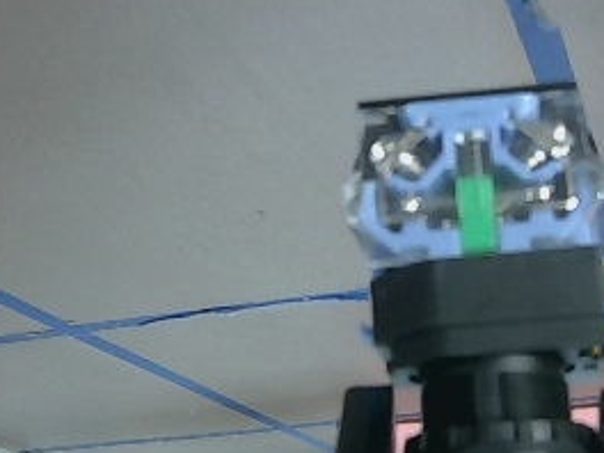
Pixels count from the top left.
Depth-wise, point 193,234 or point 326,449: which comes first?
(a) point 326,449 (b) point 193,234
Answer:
(b)
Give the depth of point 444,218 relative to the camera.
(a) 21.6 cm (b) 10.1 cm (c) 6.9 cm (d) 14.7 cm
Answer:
(d)
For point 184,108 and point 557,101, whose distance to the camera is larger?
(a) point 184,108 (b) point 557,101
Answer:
(a)
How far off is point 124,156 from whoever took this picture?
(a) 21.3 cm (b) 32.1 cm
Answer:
(b)
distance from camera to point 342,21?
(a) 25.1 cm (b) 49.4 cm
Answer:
(a)
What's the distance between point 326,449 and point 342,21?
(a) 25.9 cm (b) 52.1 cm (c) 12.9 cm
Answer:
(b)
